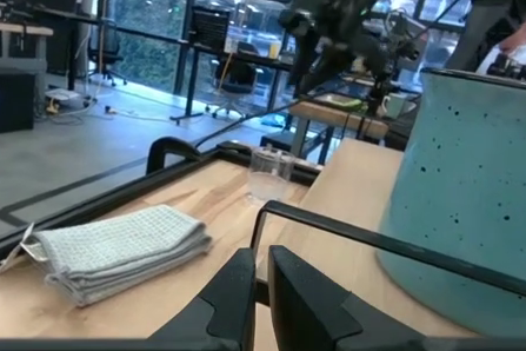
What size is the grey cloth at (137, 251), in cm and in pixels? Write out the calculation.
Physical size: about 17.7 cm
Endpoints: (47, 272), (207, 236)
Size in the image = sqrt((207 - 47)^2 + (272 - 236)^2) = 164 px
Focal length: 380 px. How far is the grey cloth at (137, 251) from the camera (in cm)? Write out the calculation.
Distance from the camera = focal length * physical size / size in the image = 380 * 17.7 / 164 = 41.0 cm
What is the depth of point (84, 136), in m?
3.55
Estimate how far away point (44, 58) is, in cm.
347.6
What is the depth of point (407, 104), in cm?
200.4
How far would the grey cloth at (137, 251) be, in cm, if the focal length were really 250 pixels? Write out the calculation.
Distance from the camera = focal length * physical size / size in the image = 250 * 17.7 / 164 = 27.0 cm
